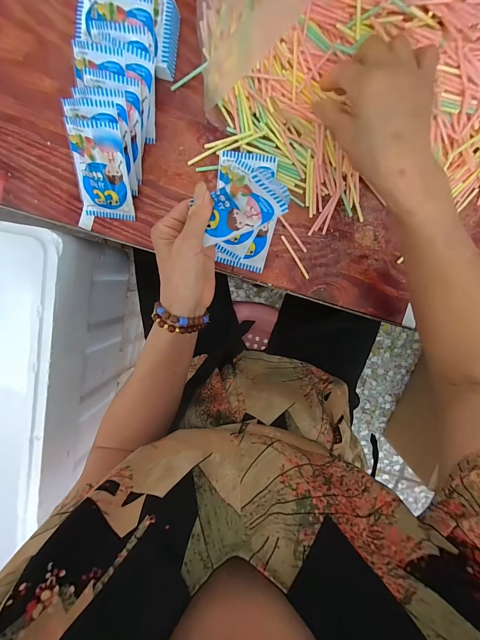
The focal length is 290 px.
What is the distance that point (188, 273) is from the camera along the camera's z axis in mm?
277

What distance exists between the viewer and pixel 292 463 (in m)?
0.253

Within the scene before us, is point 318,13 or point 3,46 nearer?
point 318,13

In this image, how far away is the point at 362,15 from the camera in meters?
0.300

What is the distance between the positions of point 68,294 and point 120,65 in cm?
27.9

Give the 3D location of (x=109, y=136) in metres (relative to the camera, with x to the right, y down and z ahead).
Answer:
(-0.146, -0.205, 0.319)

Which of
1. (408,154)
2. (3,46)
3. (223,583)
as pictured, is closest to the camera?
(223,583)

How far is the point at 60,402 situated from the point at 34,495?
128 millimetres

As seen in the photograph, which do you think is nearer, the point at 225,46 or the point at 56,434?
the point at 225,46

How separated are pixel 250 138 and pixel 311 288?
197 mm

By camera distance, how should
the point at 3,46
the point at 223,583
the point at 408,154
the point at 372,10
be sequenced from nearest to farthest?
the point at 223,583 → the point at 408,154 → the point at 372,10 → the point at 3,46

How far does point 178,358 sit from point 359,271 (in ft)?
0.819

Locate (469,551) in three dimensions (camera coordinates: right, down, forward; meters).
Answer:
(0.149, 0.151, 0.187)

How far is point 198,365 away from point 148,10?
423mm

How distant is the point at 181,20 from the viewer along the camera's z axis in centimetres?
33.6

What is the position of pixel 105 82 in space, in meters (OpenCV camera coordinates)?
(-0.147, -0.259, 0.311)

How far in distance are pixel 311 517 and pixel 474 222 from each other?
1.252 feet

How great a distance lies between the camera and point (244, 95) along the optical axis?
1.073ft

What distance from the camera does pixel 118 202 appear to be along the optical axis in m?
0.358

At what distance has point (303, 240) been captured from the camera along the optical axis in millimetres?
362

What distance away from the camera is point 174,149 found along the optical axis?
0.356 meters

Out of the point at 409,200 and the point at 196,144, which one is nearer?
the point at 409,200

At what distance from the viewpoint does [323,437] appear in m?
0.383
